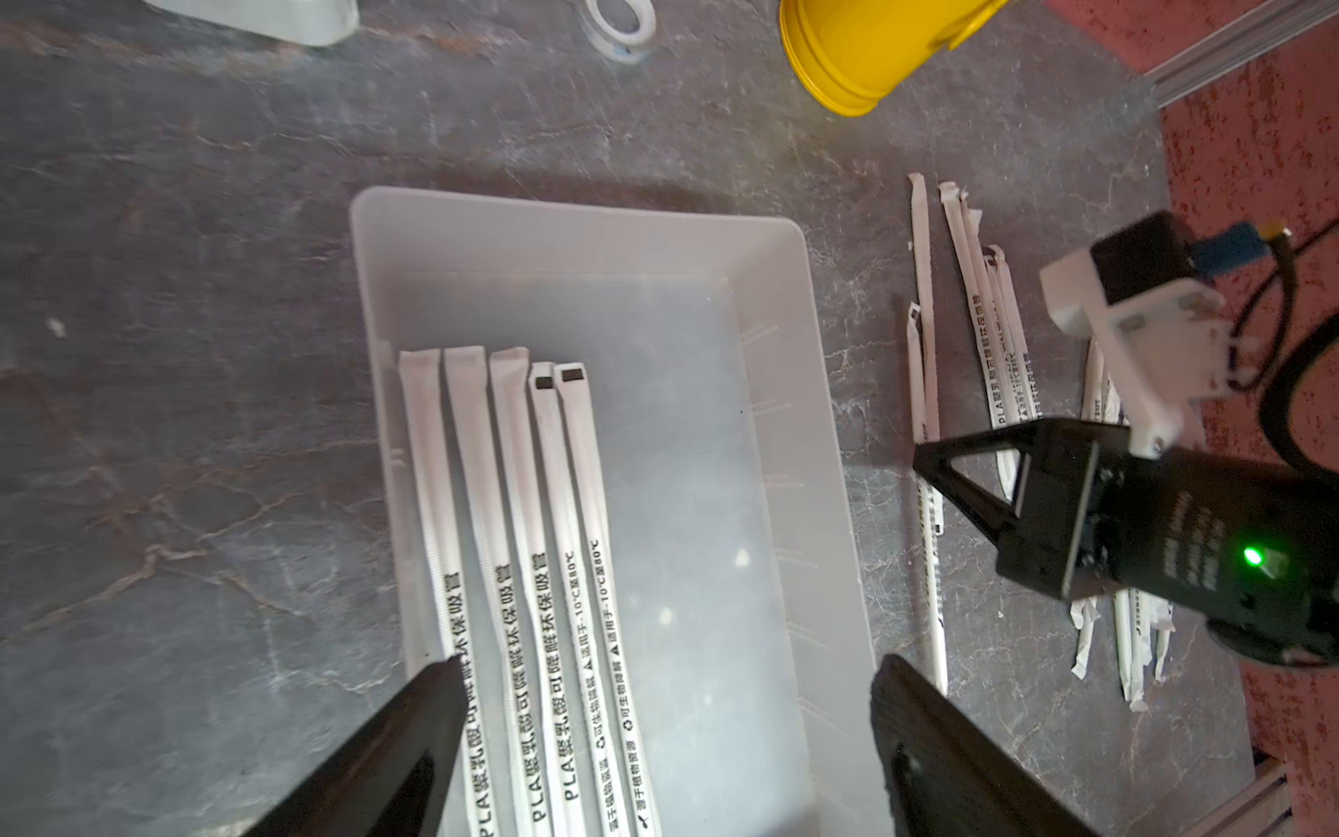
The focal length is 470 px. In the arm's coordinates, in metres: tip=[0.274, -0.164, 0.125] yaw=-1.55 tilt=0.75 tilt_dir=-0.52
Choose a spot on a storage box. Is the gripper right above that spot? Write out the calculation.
Storage box: pixel (667, 298)
Spot straight below the gripper: (547, 587)
Offset right in the image: about 0.058 m
Offset up in the image: about 0.129 m
Image right, in the arm's axes = (cos(yaw), sin(yaw)) = (cos(-1.55), sin(-1.55)) = (0.021, -1.000)
Image up, in the arm's axes = (-sin(yaw), cos(yaw)) = (1.000, 0.021)
Move = offset right * image right + offset up * image up = 0.058 * (0.021, -1.000) + 0.129 * (1.000, 0.021) = (0.130, -0.055) m
New position = tip + move = (0.274, -0.164) + (0.130, -0.055) = (0.404, -0.219) m
Length of the move = sqrt(0.130^2 + (-0.055)^2) = 0.141 m
Lined up (within 0.02 m)? 0.141 >= 0.02, so no
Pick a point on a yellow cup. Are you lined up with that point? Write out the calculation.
Yellow cup: pixel (858, 44)
Spot straight below the gripper: (547, 587)
Offset right in the image: about 0.165 m
Offset up in the image: about 0.280 m
Image right, in the arm's axes = (cos(yaw), sin(yaw)) = (cos(-1.55), sin(-1.55)) = (0.021, -1.000)
Image up, in the arm's axes = (-sin(yaw), cos(yaw)) = (1.000, 0.021)
Move = offset right * image right + offset up * image up = 0.165 * (0.021, -1.000) + 0.280 * (1.000, 0.021) = (0.283, -0.159) m
New position = tip + move = (0.274, -0.164) + (0.283, -0.159) = (0.557, -0.323) m
Length of the move = sqrt(0.283^2 + (-0.159)^2) = 0.325 m
Lined up (within 0.02 m)? 0.325 >= 0.02, so no
